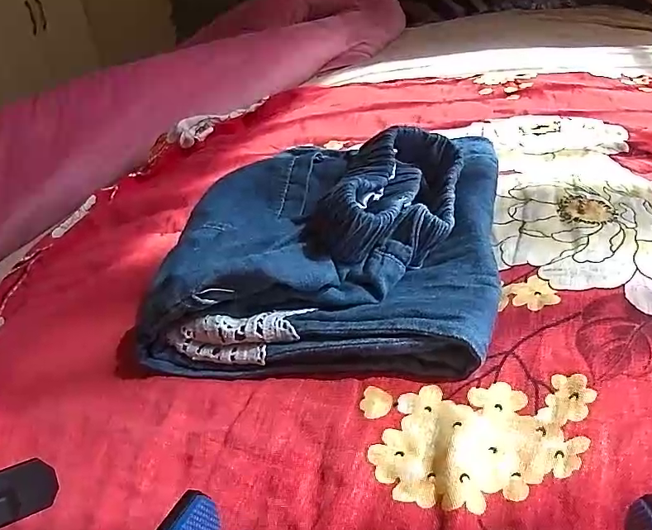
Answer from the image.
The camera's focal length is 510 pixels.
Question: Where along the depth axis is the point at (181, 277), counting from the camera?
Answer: 9.7 inches

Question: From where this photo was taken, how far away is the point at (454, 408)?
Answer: 7.8 inches

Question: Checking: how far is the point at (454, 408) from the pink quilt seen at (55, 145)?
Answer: 28.4 inches

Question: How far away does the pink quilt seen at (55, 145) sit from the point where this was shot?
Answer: 27.0 inches

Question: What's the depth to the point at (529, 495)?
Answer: 6.1 inches

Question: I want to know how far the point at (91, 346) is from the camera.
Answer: 13.0 inches

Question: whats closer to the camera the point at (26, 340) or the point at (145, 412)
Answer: The point at (145, 412)

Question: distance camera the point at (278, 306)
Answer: 9.9 inches

